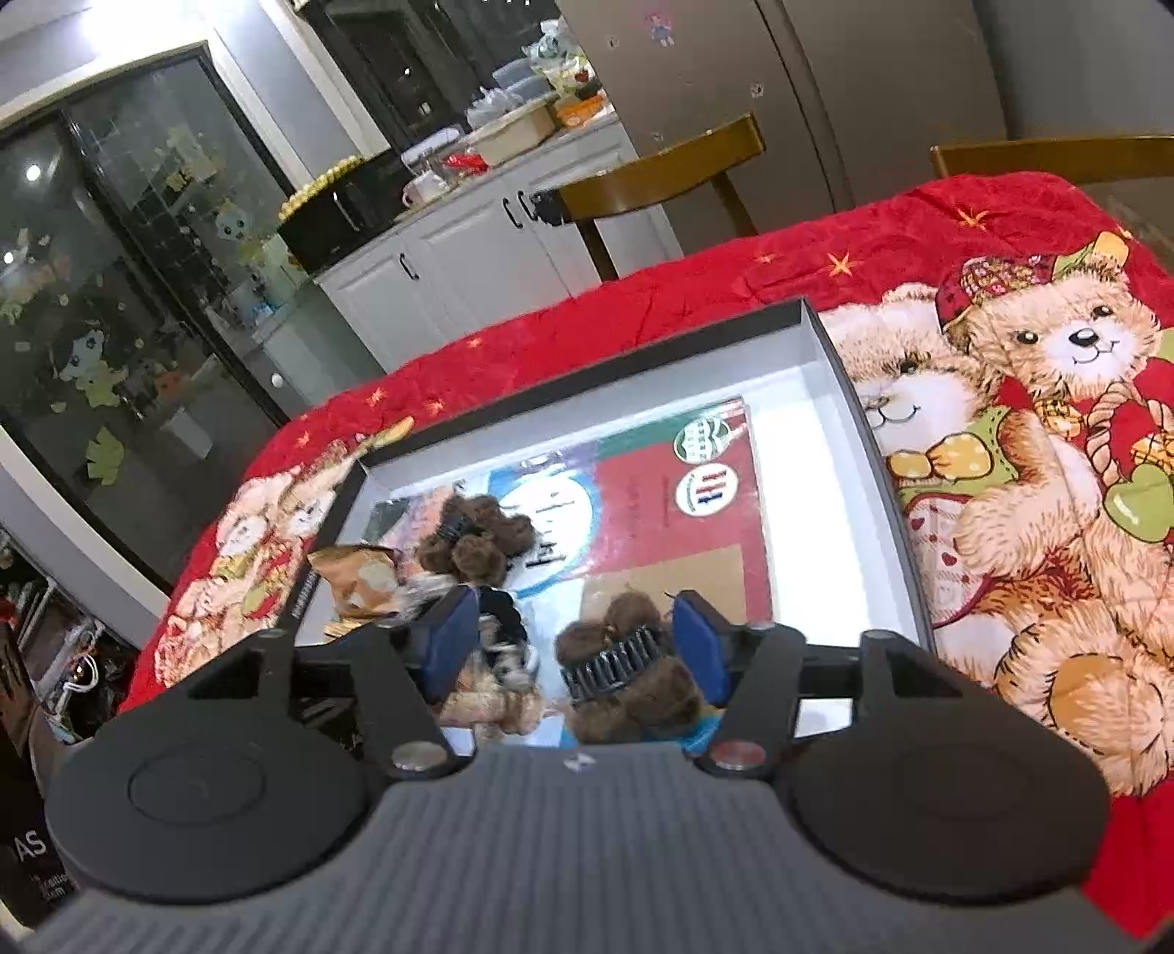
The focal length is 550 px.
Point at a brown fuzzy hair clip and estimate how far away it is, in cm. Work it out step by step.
Location: (475, 541)
Opposite edges: (456, 577), (499, 504)
Size in pixels = sqrt((499 - 456)^2 + (577 - 504)^2) = 85 px
True size: about 4.1 cm
Distance = focal length * true size / size in pixels = 550 * 4.1 / 85 = 26.5 cm
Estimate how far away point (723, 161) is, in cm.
78.9
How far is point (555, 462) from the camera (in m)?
0.310
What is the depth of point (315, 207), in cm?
163.2
